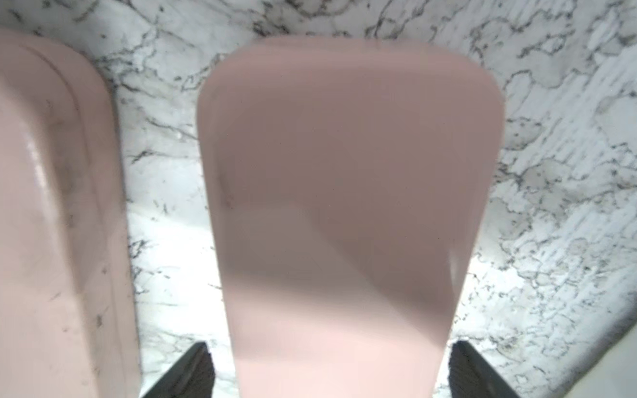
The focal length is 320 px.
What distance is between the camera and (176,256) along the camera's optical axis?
0.421ft

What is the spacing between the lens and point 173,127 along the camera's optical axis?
0.105 m

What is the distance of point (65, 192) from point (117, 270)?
4.3cm

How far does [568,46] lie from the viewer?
88 mm

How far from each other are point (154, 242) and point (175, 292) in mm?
23

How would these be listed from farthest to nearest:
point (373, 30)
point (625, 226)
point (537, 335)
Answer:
point (537, 335), point (625, 226), point (373, 30)

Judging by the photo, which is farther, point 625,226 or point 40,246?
point 625,226

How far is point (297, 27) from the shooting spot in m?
0.089

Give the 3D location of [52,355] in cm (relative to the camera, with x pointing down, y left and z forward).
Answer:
(4.7, 8.6, 11.2)

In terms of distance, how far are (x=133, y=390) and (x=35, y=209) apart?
107mm

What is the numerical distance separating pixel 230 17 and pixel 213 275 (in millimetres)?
88

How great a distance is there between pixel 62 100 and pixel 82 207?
1.07 inches

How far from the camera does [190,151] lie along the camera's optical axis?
108mm

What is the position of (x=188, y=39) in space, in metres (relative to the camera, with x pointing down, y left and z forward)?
(-0.042, 0.037, 0.092)

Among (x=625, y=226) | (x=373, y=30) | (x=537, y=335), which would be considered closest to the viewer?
(x=373, y=30)

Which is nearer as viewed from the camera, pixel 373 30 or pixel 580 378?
pixel 373 30

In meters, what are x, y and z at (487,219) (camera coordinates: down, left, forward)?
(0.007, -0.061, 0.115)

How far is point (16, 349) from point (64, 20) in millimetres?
97

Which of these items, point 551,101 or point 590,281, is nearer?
point 551,101

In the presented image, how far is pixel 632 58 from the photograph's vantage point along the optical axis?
8.8cm

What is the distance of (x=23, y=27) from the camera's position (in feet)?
0.305

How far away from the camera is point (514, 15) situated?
85mm

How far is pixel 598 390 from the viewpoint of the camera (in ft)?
0.446
